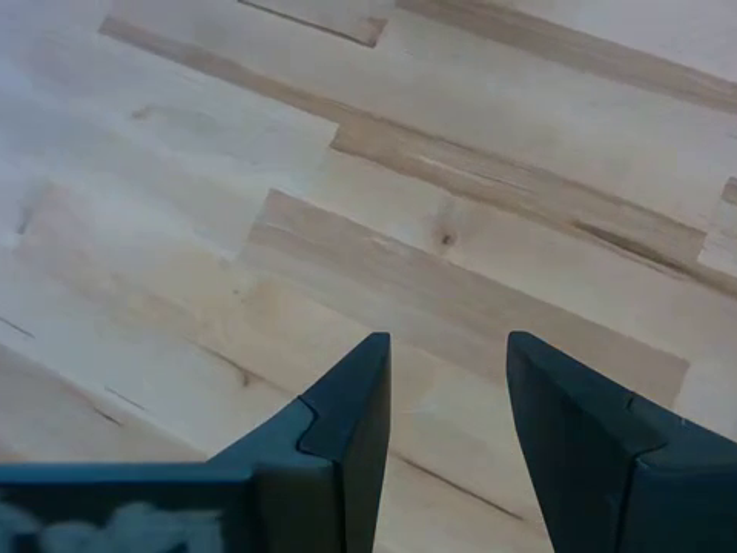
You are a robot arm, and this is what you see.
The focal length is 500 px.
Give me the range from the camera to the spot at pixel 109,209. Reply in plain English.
11.0 in.
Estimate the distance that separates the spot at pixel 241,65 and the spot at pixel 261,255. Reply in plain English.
It's about 4.1 in.
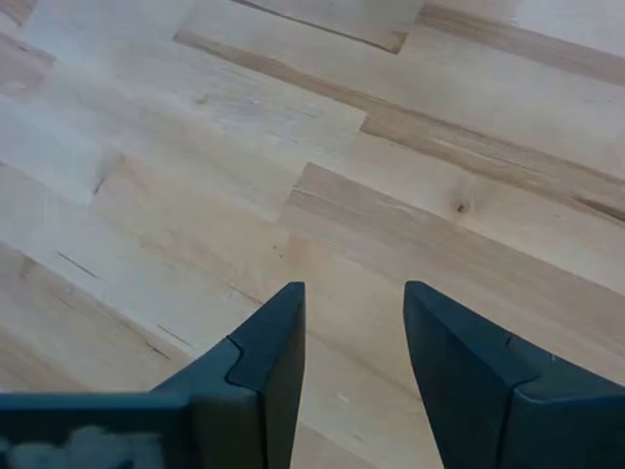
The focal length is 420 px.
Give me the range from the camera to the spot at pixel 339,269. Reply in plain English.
9.5 in.
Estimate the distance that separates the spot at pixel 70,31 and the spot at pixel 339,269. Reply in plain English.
It's about 10.8 in.
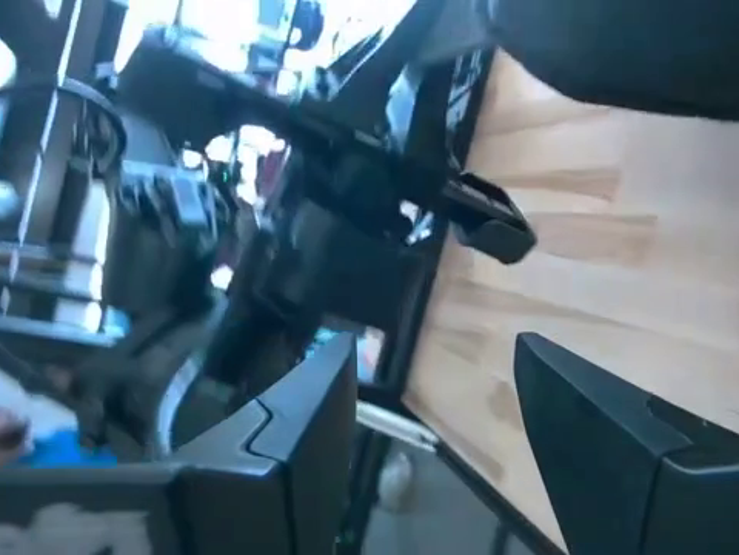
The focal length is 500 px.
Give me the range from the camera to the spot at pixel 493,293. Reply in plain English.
21.8 in.
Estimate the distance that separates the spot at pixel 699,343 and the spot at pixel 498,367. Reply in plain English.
It's about 8.7 in.
